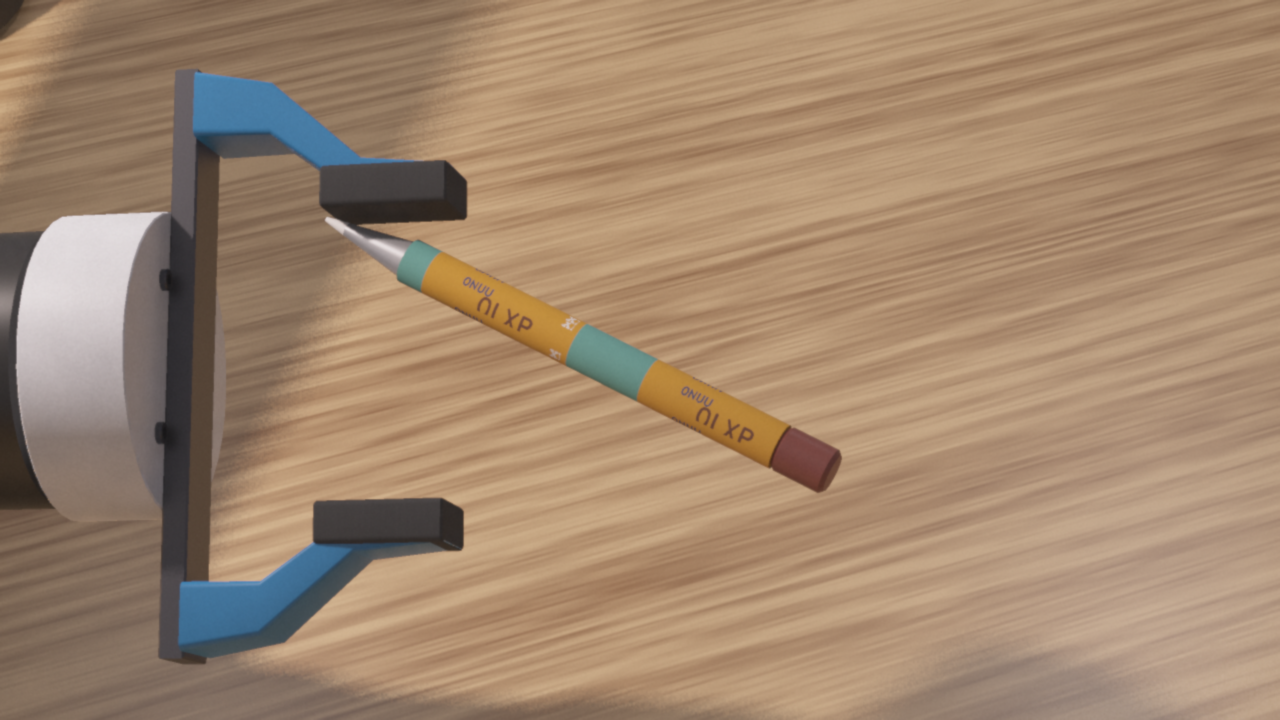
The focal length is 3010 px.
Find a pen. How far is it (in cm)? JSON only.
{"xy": [602, 357], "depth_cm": 64.5}
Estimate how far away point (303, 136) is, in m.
0.66
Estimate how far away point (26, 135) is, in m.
0.97
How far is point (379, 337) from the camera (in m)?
0.88
